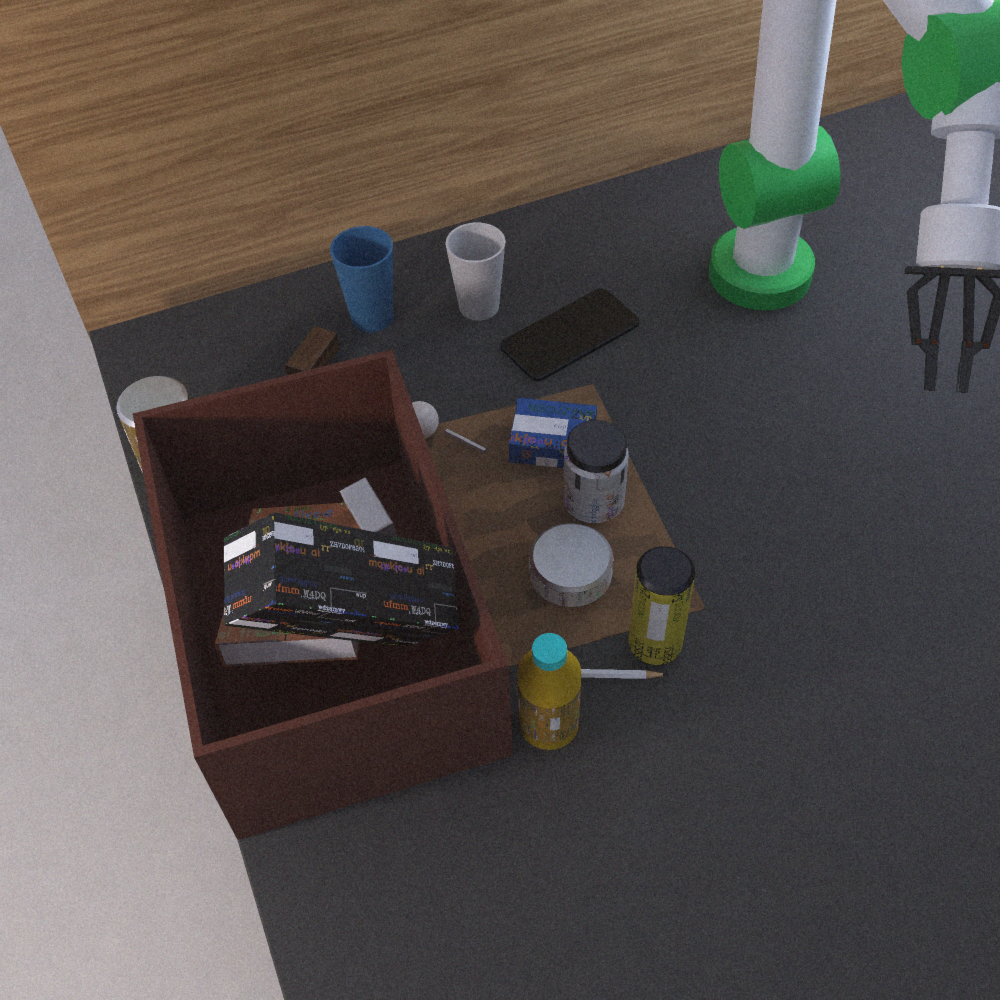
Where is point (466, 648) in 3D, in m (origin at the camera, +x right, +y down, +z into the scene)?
(-0.033, 0.147, 1.198)

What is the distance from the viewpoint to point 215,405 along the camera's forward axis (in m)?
1.189

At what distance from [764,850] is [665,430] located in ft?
1.607

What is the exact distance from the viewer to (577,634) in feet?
3.961

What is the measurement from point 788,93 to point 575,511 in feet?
1.620

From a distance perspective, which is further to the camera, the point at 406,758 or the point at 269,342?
the point at 269,342

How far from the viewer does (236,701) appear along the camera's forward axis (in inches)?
46.04

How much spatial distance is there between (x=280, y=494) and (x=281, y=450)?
0.231ft

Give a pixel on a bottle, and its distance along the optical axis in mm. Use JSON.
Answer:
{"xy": [549, 693], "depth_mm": 1054}

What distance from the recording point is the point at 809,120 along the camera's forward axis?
4.283 feet

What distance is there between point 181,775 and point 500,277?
90.6 cm

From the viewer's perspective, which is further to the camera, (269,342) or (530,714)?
(269,342)

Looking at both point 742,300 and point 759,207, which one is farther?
point 742,300

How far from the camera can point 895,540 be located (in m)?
1.266

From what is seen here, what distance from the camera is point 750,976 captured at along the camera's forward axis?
100.5 centimetres

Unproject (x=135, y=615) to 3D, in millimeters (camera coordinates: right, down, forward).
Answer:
(-596, 189, 1984)

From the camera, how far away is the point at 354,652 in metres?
1.059

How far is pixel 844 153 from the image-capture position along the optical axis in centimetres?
165.5
